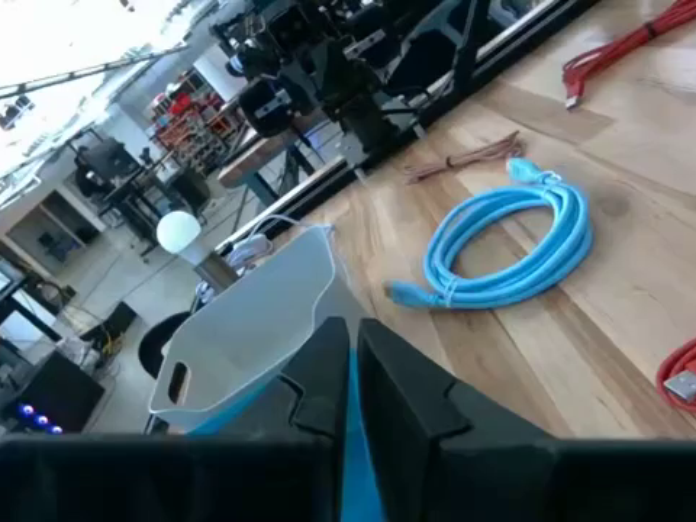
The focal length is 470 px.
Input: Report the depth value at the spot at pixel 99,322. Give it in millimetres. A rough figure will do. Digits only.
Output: 4267
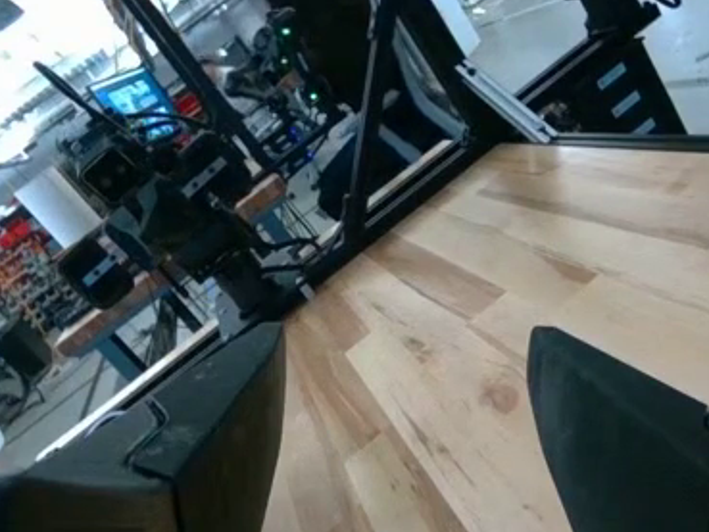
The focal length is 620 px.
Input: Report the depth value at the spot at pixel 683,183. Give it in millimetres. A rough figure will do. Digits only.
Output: 456
